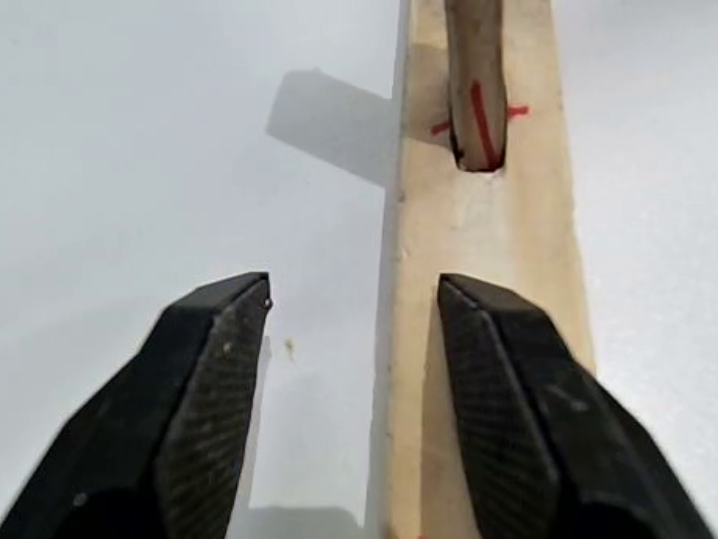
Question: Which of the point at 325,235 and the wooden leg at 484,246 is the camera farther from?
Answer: The point at 325,235.

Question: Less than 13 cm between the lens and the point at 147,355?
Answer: Yes.

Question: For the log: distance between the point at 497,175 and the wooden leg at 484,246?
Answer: 1.8 cm.

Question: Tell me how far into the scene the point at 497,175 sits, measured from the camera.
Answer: 10.8 cm.

